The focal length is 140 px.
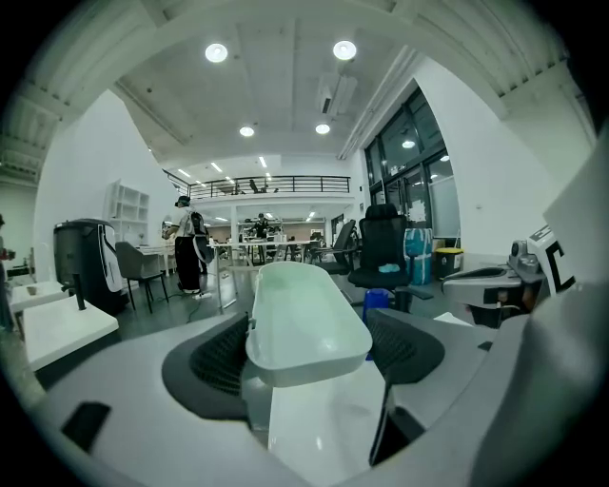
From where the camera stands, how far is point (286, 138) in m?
5.27

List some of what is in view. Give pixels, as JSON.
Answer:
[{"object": "box", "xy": [306, 323]}]

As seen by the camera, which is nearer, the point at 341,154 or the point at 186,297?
the point at 186,297

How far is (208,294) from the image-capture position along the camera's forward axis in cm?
176.7

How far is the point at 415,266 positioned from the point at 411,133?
11.837ft

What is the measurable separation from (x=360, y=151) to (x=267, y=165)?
169.23 inches

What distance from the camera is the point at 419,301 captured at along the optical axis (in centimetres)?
140.3

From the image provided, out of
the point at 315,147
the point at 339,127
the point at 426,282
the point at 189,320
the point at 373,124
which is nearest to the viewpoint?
the point at 189,320

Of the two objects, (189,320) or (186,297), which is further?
(186,297)

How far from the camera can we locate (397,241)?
1308 mm

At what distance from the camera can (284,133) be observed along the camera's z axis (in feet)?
16.55

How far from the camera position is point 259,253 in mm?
4527

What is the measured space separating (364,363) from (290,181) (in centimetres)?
650.5

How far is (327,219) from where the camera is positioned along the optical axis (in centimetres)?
781.1

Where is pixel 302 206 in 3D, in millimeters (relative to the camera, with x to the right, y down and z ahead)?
(-158, -1574, 6186)

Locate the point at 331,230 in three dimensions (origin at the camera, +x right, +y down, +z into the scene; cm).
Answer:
(140.7, -65.5, 771.1)

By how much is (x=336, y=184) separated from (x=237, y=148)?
186.64 inches

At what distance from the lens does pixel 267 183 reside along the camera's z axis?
5.97 m
